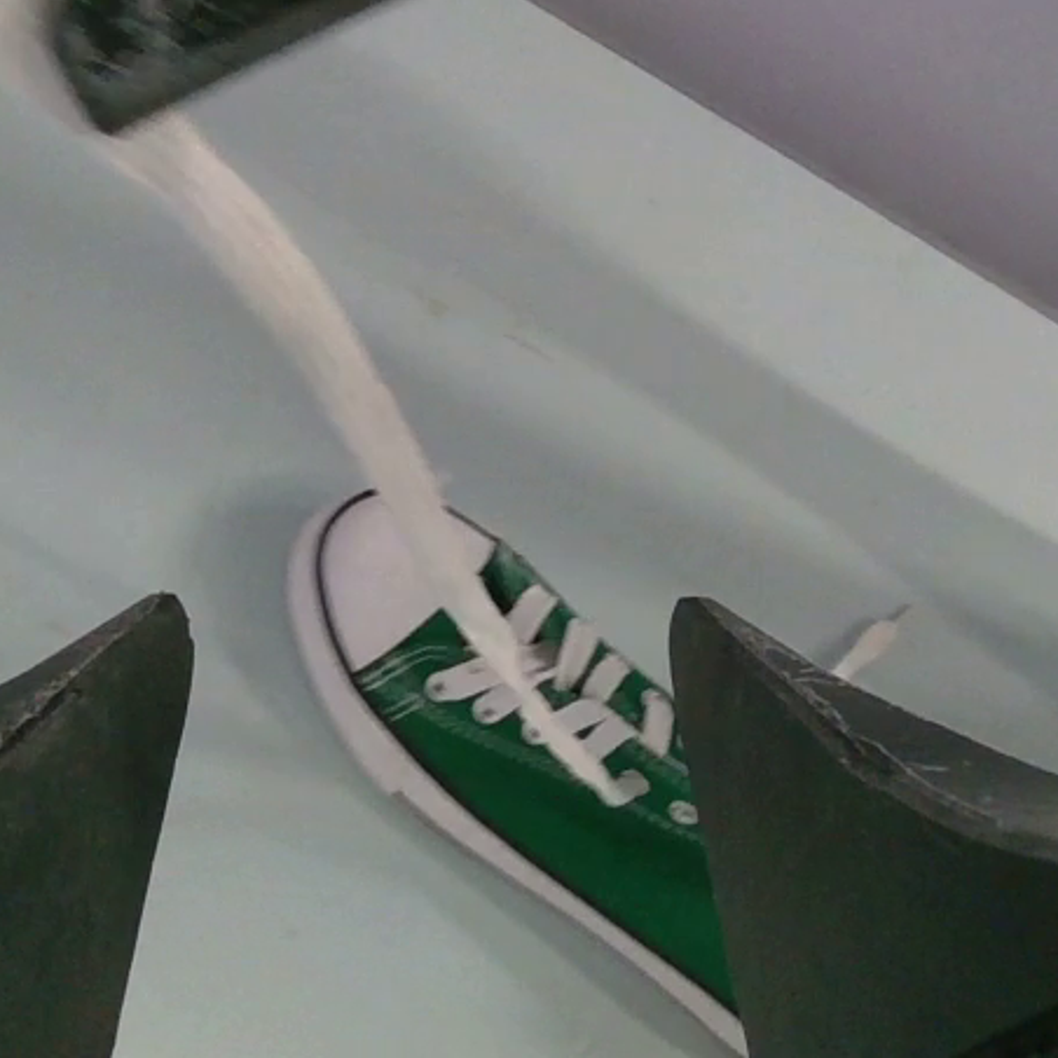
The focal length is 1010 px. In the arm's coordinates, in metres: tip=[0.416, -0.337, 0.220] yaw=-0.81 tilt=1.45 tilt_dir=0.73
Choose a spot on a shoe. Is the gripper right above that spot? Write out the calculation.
Shoe: at (424, 712)
Where the gripper would land: (262, 893)
Offset right in the picture ≈ 0.044 m
Offset up in the picture ≈ 0.052 m
Picture right, in the arm's axes = (cos(yaw), sin(yaw)) = (cos(-0.81), sin(-0.81)) = (0.689, -0.724)
Picture up, in the arm's axes = (-sin(yaw), cos(yaw)) = (0.724, 0.689)
Move = offset right × picture right + offset up × picture up = 0.044 × (0.689, -0.724) + 0.052 × (0.724, 0.689) = (0.068, 0.004) m
New position = tip + move = (0.416, -0.337) + (0.068, 0.004) = (0.484, -0.333) m
Length of the move = √(0.068² + 0.004²) = 0.068 m
Lined up (within 0.02 m)? 0.068 ≥ 0.02, so no
